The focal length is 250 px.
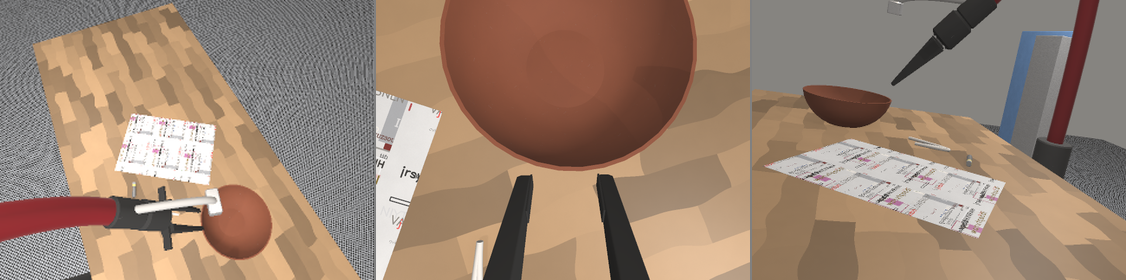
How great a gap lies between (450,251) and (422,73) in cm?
16.5

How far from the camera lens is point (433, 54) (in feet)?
0.758

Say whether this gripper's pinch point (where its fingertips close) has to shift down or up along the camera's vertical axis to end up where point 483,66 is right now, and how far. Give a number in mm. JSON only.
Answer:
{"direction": "up", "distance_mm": 83}

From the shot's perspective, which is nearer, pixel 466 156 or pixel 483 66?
pixel 483 66

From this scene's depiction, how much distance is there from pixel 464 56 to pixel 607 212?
0.160 metres

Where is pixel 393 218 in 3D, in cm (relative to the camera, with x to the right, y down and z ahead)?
(-15.2, 7.1, 22.3)

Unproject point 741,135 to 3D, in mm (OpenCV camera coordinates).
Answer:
(183, -5, 256)

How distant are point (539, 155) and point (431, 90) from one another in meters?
0.125

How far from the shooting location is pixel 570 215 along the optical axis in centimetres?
23.7

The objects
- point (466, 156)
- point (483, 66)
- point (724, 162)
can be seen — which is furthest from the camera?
point (724, 162)

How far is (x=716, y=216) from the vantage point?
250 millimetres

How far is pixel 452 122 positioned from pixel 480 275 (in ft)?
0.463

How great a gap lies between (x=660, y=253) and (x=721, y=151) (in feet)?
0.391

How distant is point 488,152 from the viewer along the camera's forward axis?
232mm

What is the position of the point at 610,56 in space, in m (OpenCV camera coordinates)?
(0.046, -0.081, 0.240)

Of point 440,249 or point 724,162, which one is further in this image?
point 724,162

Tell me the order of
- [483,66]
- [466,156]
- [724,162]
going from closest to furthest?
[483,66] < [466,156] < [724,162]

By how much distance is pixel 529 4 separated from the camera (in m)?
0.224

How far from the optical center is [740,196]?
253mm

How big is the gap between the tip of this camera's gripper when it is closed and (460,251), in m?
0.157

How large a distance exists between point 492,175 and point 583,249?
0.367 feet

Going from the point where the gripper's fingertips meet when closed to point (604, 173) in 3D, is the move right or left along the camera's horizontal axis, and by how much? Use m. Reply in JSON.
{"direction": "right", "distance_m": 0.040}

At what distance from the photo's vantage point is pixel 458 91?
0.564ft

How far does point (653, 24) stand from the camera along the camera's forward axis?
21.4cm

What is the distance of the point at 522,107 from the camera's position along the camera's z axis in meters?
0.226

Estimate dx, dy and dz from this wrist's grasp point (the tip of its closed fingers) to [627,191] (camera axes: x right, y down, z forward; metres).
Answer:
(0.062, 0.030, 0.112)

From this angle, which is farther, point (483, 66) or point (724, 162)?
point (724, 162)
